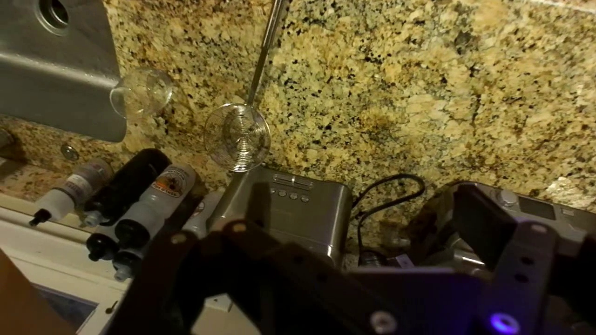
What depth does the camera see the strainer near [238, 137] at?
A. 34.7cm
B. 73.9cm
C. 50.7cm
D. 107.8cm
B
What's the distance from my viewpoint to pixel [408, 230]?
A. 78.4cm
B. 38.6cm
A
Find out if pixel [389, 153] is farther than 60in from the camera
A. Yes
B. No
B
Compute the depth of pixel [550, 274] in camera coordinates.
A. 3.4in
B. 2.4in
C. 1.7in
A
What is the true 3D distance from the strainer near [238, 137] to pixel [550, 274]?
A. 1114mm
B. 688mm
B
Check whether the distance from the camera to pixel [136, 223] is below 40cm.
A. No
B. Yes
A
